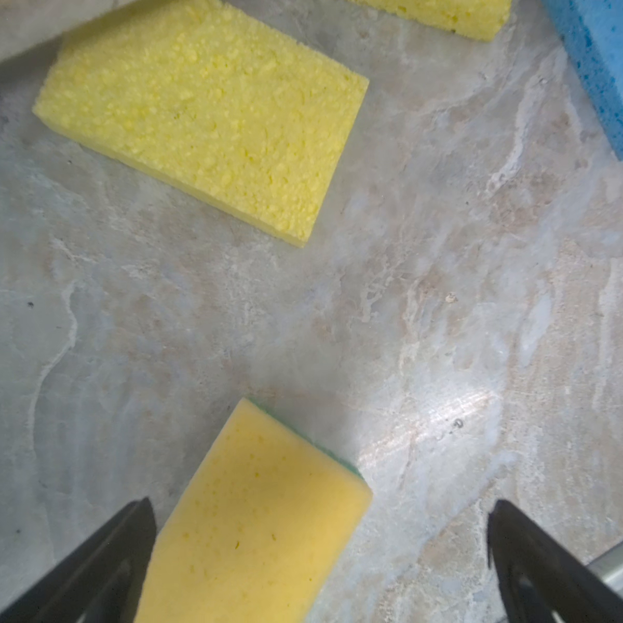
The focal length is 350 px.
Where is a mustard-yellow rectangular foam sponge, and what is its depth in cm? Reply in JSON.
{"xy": [253, 537], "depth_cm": 14.5}
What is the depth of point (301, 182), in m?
0.15
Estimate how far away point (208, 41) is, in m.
0.15
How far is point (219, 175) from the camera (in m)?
0.15
